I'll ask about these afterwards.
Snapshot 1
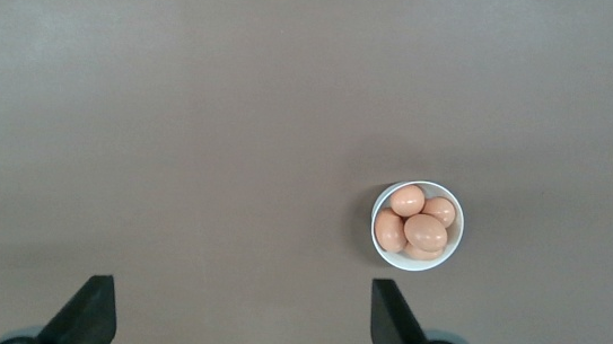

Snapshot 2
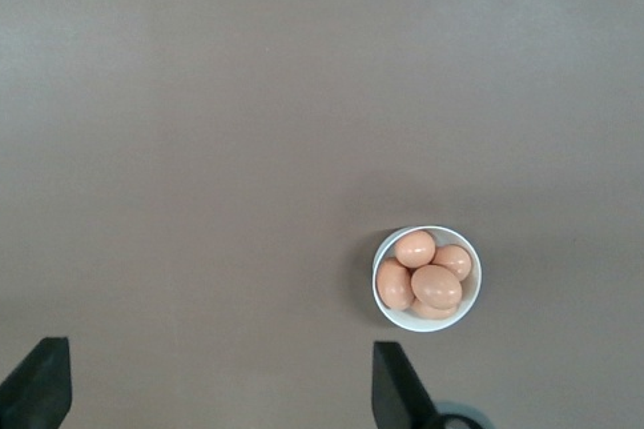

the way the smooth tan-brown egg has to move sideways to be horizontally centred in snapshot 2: left.
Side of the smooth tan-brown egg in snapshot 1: right.
